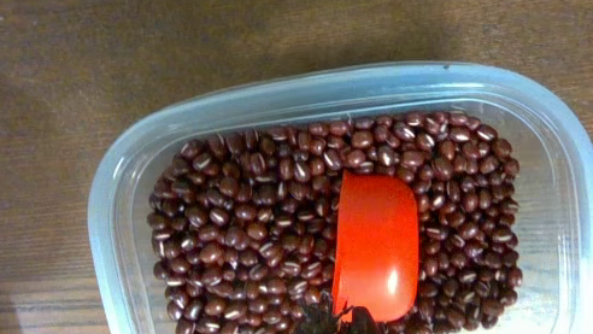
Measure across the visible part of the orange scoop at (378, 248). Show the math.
Physical size ≈ 2.7 cm
Opposite edges: (337, 245), (417, 251)
Apparent size = sqrt((417 - 337)^2 + (251 - 245)^2) = 80 px
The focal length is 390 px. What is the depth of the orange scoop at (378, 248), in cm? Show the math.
Distance = focal length * physical size / apparent size = 390 * 2.7 / 80 = 13.2 cm
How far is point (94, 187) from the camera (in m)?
0.123
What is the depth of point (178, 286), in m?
0.142
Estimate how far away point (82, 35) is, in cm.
19.2
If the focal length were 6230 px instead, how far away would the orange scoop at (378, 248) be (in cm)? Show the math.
Distance = focal length * physical size / apparent size = 6230 * 2.7 / 80 = 210.3 cm
